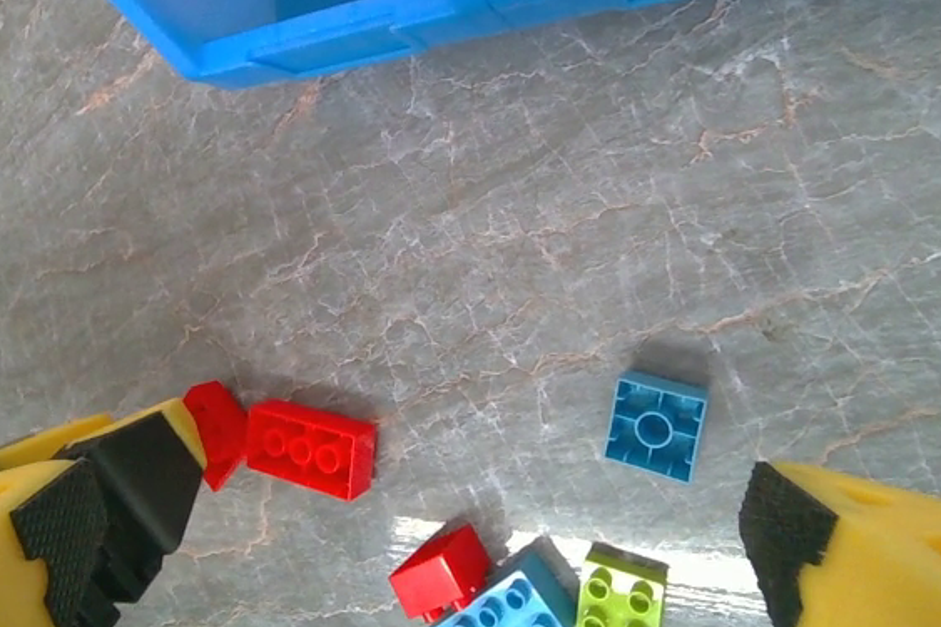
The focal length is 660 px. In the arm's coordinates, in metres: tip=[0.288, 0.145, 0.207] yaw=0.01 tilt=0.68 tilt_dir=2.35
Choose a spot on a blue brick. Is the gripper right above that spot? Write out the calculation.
Blue brick: pixel (657, 413)
Going straight down, the gripper lands at: (652, 339)
Offset right in the picture ≈ 0.005 m
Offset up in the picture ≈ -0.024 m
Picture right, in the arm's axes = (cos(yaw), sin(yaw)) = (cos(0.01), sin(0.01)) = (1.000, 0.010)
Picture up, in the arm's axes = (-sin(yaw), cos(yaw)) = (-0.010, 1.000)
Move = offset right × picture right + offset up × picture up = 0.005 × (1.000, 0.010) + (-0.024) × (-0.010, 1.000) = (0.005, -0.024) m
Target = tip + move = (0.288, 0.145) + (0.005, -0.024) = (0.293, 0.121) m
Length of the move = √(0.005² + (-0.024)²) = 0.025 m
Lined up (within 0.02 m)? 0.025 ≥ 0.02, so no
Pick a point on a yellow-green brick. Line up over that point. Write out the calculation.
Yellow-green brick: pixel (620, 594)
Going straight down, the gripper lands at: (652, 339)
Offset right in the picture ≈ -0.011 m
Offset up in the picture ≈ -0.101 m
Picture right, in the arm's axes = (cos(yaw), sin(yaw)) = (cos(0.01), sin(0.01)) = (1.000, 0.010)
Picture up, in the arm's axes = (-sin(yaw), cos(yaw)) = (-0.010, 1.000)
Move = offset right × picture right + offset up × picture up = -0.011 × (1.000, 0.010) + (-0.101) × (-0.010, 1.000) = (-0.010, -0.101) m
Target = tip + move = (0.288, 0.145) + (-0.010, -0.101) = (0.278, 0.044) m
Length of the move = √((-0.010)² + (-0.101)²) = 0.101 m
Lined up before moving (within 0.02 m)? 0.101 ≥ 0.02, so no
